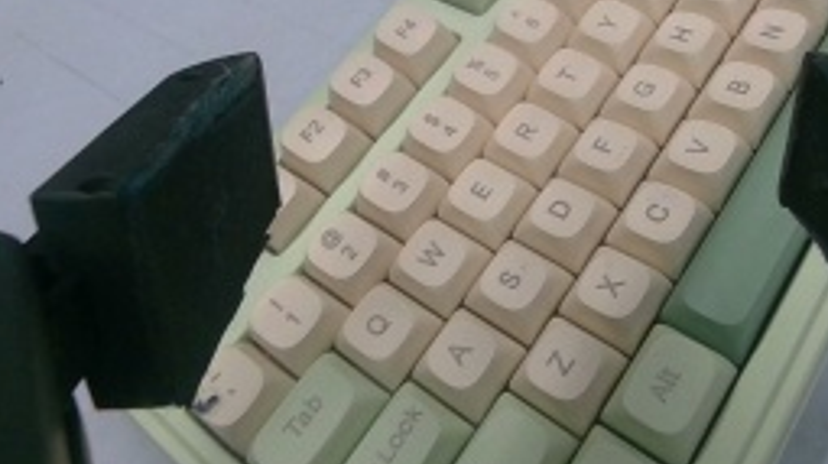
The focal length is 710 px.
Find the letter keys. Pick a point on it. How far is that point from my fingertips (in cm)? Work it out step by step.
Where the fingertips would meet: pixel (525, 113), depth ≈ 10.8 cm
Letter keys: pixel (521, 225), depth ≈ 15.9 cm
Ahead = object depth - fingertip depth = 15.9 - 10.8 = 5.1 cm
Right of the fingertips ≈ 0.1 cm
Down from the fingertips ≈ 2.3 cm
Total distance = sqrt(ahead^2 + right^2 + down^2) = sqrt(5.1^2 + 0.1^2 + 2.3^2) = 5.6 cm
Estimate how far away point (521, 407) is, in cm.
13.7
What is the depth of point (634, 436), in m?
0.130
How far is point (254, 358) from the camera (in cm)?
15.0
